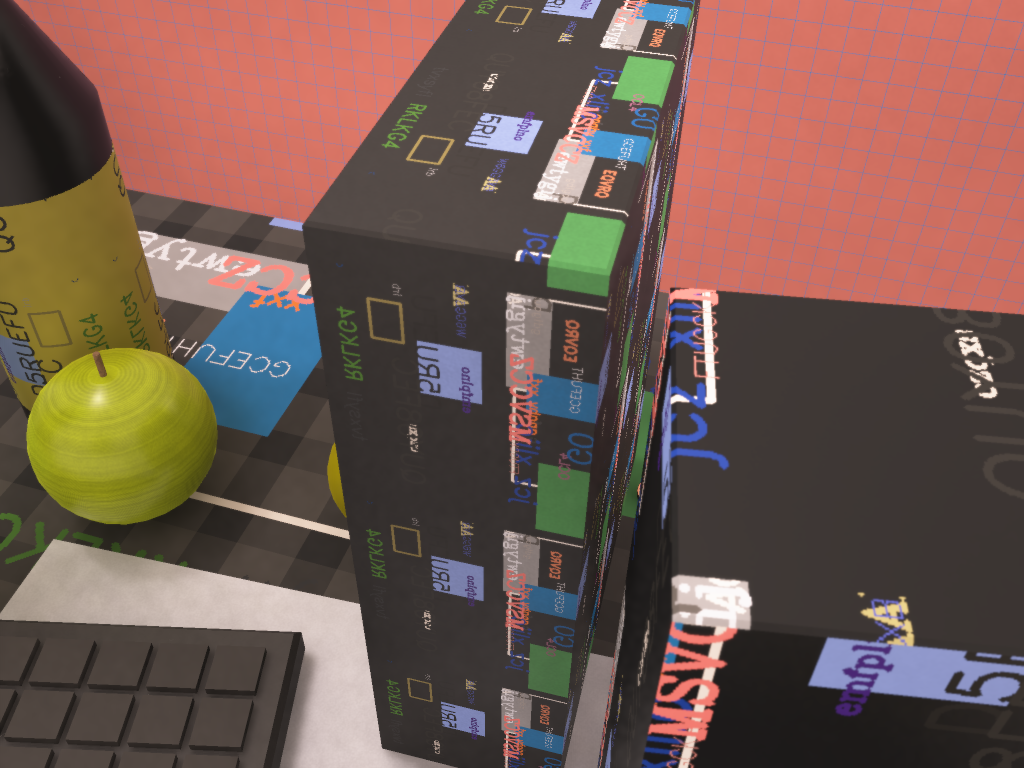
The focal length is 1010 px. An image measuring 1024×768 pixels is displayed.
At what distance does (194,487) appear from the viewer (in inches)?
14.98

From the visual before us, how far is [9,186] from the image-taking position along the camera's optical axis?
13.35 inches

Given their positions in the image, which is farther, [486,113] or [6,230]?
[6,230]

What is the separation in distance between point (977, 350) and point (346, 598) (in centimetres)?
25.7

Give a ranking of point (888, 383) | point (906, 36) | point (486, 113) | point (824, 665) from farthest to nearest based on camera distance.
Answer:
point (906, 36)
point (486, 113)
point (888, 383)
point (824, 665)

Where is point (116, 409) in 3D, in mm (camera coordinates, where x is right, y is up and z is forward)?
(-139, -9, 354)

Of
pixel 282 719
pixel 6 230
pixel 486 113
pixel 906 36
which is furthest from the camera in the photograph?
pixel 906 36

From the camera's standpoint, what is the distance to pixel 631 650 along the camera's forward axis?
20.2cm

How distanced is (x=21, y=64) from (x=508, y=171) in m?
0.21

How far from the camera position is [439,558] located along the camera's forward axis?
0.25m

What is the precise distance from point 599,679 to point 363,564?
4.88 inches

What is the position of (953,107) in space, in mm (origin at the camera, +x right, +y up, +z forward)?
(255, 159, 581)

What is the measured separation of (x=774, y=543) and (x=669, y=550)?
14mm

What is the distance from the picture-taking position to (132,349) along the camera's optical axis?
380 mm

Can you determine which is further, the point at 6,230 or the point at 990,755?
the point at 6,230

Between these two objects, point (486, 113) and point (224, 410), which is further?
point (224, 410)

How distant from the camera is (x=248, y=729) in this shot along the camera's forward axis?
315 millimetres

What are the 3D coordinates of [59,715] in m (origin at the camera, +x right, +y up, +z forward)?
(-0.141, -0.103, 0.314)

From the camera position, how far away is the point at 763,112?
61.6 centimetres

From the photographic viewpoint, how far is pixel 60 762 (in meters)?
0.30

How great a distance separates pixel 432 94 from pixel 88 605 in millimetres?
242

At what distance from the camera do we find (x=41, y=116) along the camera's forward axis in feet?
1.10

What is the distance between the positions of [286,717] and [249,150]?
1.732 feet
